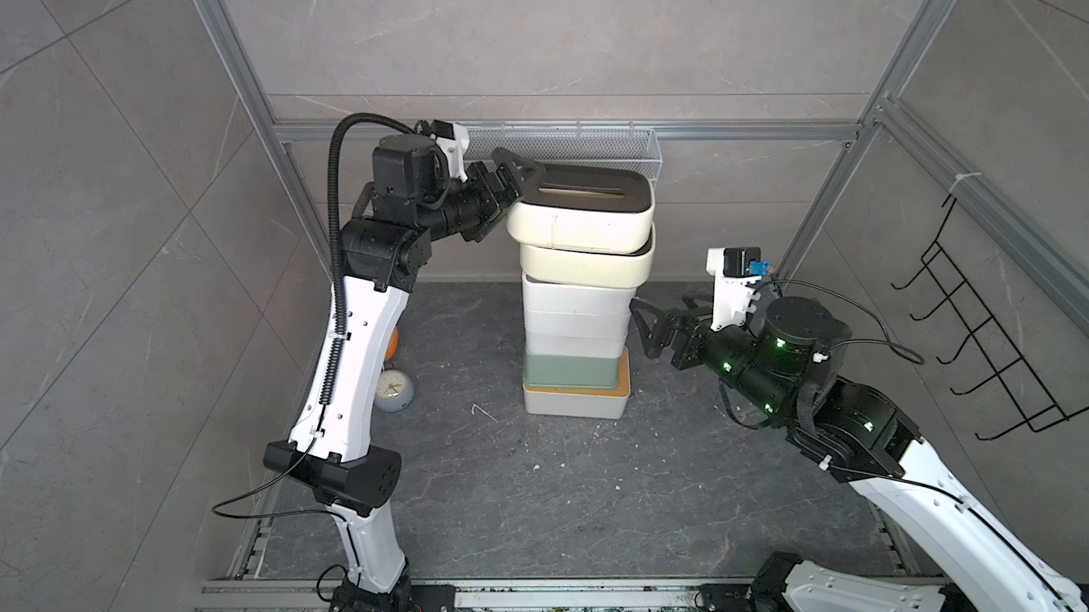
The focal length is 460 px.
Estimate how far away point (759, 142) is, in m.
0.96
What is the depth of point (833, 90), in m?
0.91
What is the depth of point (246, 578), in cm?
80.4
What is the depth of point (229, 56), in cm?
81.1
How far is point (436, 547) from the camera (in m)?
0.82
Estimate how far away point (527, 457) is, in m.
0.92
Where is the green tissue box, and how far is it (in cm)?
(540, 370), 90.2 cm
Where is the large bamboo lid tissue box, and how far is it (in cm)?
(584, 403), 96.2 cm
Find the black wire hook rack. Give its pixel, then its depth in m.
(1038, 412), 0.599 m
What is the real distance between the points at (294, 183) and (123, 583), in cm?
75.7
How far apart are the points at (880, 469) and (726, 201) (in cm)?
80.2
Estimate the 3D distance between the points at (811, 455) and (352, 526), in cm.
50.1
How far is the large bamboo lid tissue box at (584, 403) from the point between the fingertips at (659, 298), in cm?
41.5
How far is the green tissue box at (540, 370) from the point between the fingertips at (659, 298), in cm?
35.9
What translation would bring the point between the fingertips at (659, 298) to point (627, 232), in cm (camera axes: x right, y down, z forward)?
-3.9, -8.9, 1.2
